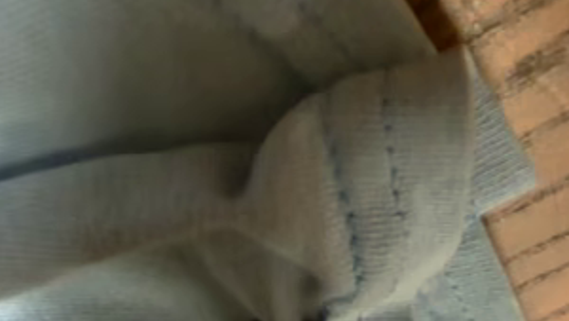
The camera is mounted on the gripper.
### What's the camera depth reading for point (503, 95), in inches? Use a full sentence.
Relative to the camera, point (503, 95) sits at a depth of 3.3 inches.

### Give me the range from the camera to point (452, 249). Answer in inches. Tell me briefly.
Along the camera's viewing axis, point (452, 249) is 3.9 inches out.

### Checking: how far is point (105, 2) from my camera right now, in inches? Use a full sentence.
From the look of it, point (105, 2) is 2.9 inches from the camera.

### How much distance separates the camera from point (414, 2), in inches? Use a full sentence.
Seen from the camera, point (414, 2) lies at a depth of 3.0 inches.

